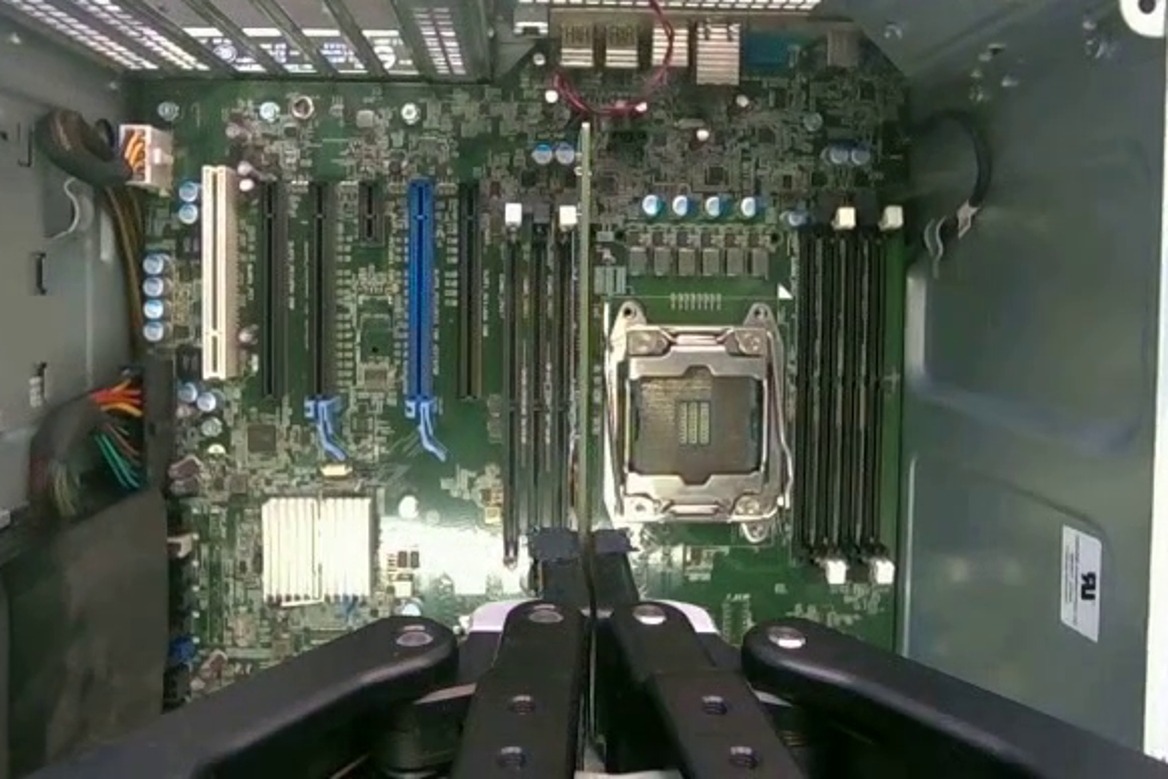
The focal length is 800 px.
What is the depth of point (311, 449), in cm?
33.3
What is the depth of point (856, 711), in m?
0.09
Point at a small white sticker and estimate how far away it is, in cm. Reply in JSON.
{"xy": [1080, 576], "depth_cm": 23.2}
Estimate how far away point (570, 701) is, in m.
0.08
